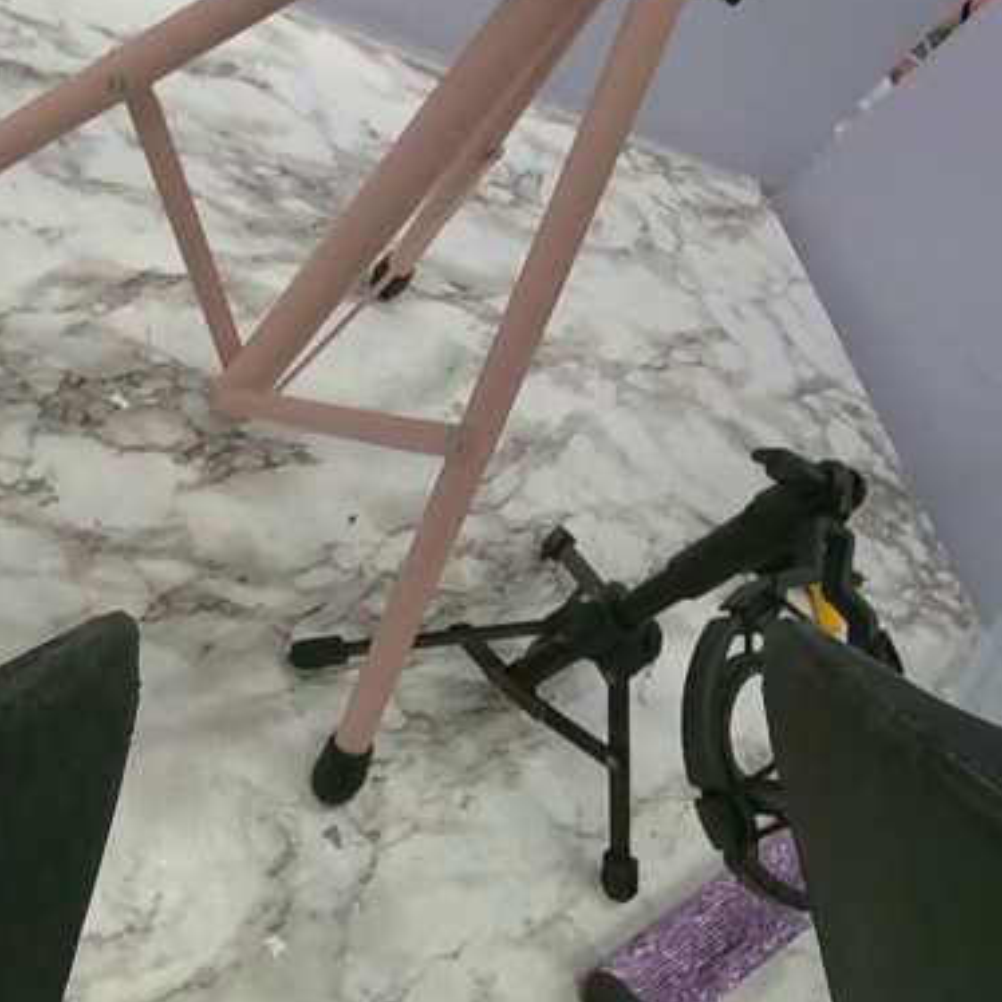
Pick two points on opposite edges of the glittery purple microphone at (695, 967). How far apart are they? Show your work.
Physical span ≈ 3.7 cm
Endpoints: (660, 923), (720, 998)
Span in pixels = √((720 − 660)² + (998 − 923)²) = 96 px
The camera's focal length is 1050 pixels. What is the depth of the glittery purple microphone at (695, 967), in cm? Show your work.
Distance from the camera = focal length × physical span / span in pixels = 1050 × 3.7 / 96 = 40.5 cm
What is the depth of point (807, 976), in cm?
50.7
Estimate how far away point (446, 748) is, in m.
0.446
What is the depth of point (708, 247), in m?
0.840
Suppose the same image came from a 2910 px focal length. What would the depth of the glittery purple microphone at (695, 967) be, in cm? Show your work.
Distance from the camera = focal length × physical span / span in pixels = 2910 × 3.7 / 96 = 112.2 cm
